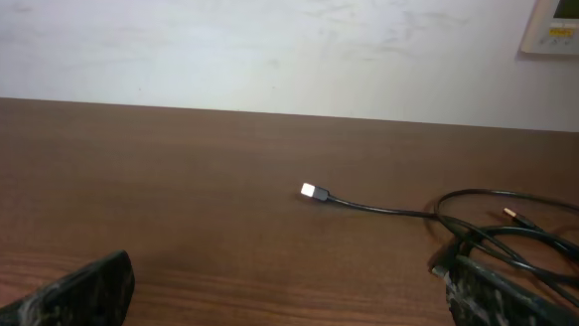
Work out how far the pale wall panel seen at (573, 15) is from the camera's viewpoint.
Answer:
Around 48.7 cm.
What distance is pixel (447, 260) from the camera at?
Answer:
Approximately 31.5 cm.
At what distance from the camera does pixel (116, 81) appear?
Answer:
Its depth is about 62.0 cm.
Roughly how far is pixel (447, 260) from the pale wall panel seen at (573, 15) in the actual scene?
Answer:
About 46.6 cm, straight-line.
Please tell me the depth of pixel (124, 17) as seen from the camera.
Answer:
It's 55.9 cm away.
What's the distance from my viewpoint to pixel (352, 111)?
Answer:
The depth is 61.3 cm.
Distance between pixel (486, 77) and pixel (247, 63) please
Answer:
Straight line: 42.4 cm.
